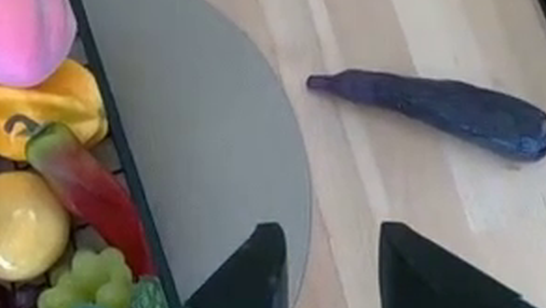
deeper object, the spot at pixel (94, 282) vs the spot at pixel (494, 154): the spot at pixel (494, 154)
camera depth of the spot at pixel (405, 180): 16.5 inches
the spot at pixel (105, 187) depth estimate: 14.8 inches
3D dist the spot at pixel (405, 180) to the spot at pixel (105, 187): 8.0 inches
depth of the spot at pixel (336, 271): 16.1 inches
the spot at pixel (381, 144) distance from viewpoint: 16.7 inches
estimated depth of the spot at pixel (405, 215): 16.3 inches
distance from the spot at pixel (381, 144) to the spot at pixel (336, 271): 3.7 inches
